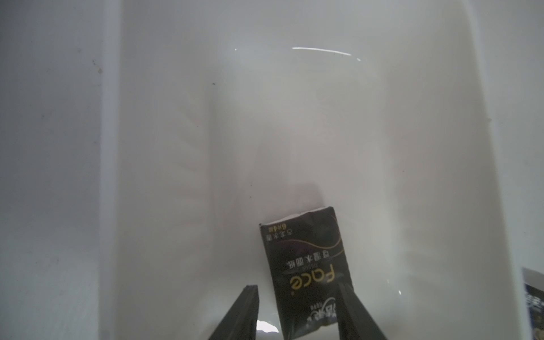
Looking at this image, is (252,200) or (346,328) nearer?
(346,328)

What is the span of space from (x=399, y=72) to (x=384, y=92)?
0.82 inches

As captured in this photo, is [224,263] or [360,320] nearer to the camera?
[360,320]

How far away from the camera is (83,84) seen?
0.126 metres

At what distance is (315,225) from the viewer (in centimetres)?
12.7

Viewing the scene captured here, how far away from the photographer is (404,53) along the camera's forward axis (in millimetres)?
156

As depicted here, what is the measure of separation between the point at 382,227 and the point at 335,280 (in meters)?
0.053

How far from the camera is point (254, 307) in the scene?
8.3 cm

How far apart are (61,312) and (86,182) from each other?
72 millimetres

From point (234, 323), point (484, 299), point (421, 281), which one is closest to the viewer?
point (234, 323)

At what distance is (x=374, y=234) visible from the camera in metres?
0.144

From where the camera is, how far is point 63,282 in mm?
114

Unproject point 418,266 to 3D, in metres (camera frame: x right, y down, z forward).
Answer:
(0.104, 0.064, 0.145)

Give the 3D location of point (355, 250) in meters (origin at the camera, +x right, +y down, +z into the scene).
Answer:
(0.054, 0.052, 0.141)

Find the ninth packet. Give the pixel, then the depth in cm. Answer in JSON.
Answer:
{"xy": [309, 265], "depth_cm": 12.4}

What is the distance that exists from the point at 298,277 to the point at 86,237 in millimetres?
135

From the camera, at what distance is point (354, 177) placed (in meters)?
0.146

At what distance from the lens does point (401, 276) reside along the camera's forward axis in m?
0.143
